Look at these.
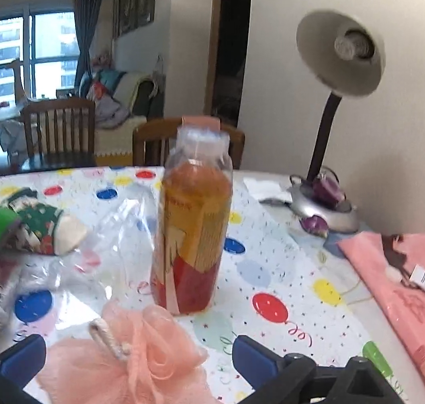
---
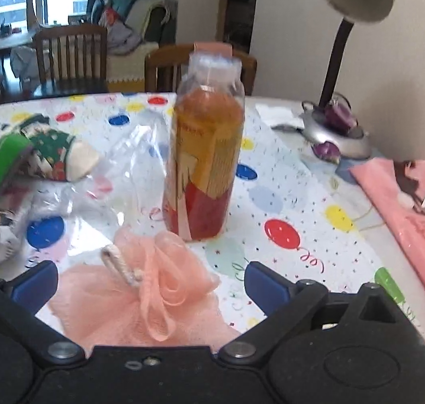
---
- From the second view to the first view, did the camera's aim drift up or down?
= up
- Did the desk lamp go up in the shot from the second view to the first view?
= no
